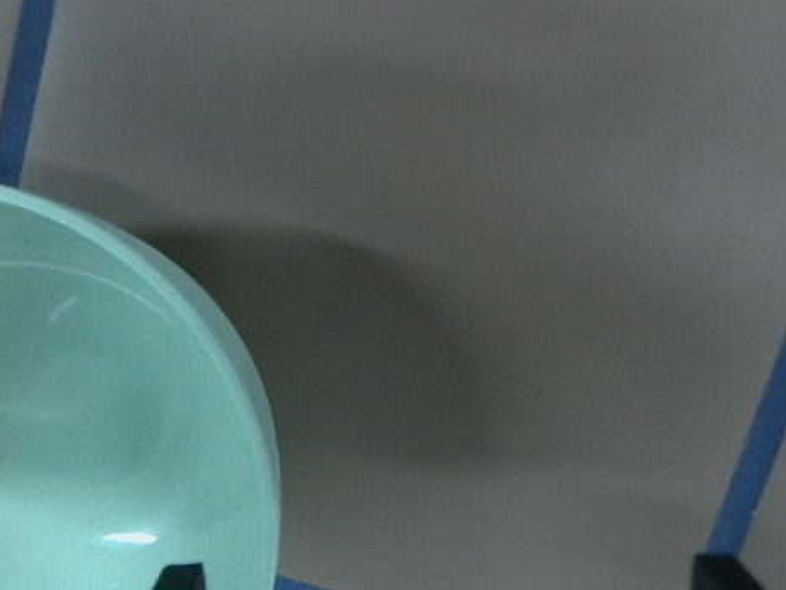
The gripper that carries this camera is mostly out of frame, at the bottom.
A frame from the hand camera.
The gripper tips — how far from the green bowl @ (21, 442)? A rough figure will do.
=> Around 14 cm, I'd say.
